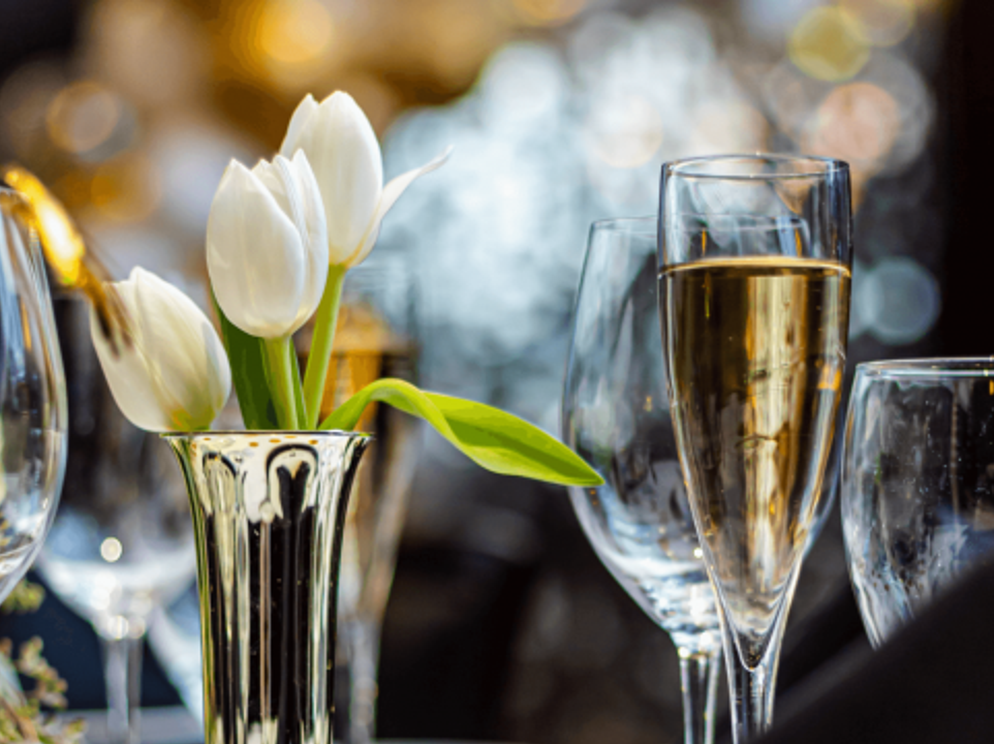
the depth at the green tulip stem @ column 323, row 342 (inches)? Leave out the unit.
22.5
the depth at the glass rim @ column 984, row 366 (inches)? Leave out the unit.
21.7
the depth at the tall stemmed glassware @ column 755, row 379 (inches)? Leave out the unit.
21.9
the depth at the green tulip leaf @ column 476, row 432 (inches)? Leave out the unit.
22.6
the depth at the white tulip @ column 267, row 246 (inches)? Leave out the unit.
20.5
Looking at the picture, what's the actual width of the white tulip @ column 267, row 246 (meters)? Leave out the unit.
0.033
